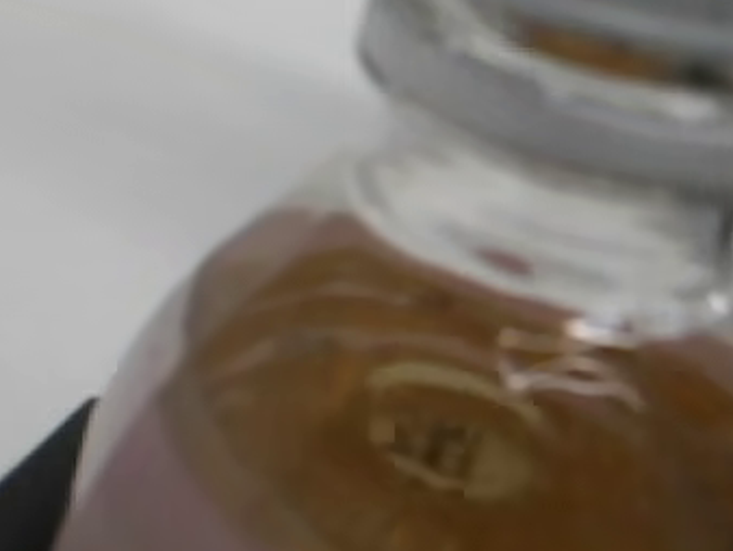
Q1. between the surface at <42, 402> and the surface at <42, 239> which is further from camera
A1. I think the surface at <42, 239>.

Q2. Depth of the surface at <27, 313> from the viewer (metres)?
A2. 0.339 m, roughly.

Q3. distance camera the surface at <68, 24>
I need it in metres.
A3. The surface at <68, 24> sits about 0.515 m away.

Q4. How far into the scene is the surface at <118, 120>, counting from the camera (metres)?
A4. Around 0.448 m.

